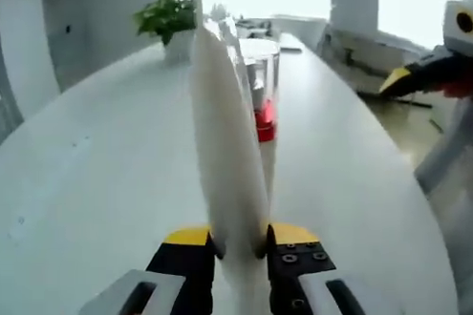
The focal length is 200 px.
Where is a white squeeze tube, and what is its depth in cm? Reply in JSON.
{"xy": [225, 127], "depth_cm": 6.5}
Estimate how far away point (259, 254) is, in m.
0.089
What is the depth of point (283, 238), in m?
0.090
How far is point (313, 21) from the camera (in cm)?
169.8
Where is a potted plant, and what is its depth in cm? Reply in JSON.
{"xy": [167, 18], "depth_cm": 66.2}
